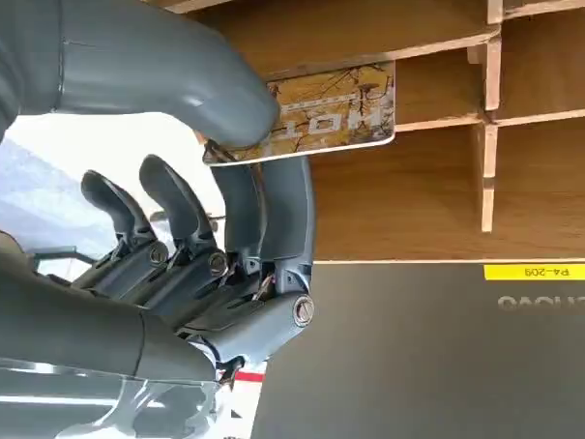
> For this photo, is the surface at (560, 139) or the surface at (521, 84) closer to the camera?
the surface at (521, 84)
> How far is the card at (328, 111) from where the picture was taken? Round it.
12 cm
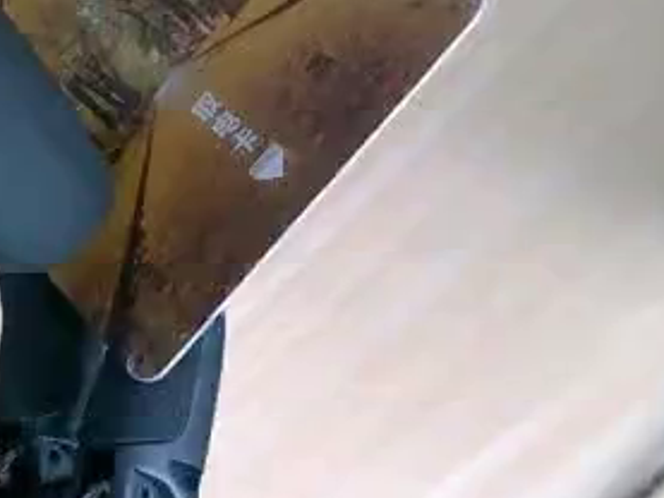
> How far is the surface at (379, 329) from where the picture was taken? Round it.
34 cm
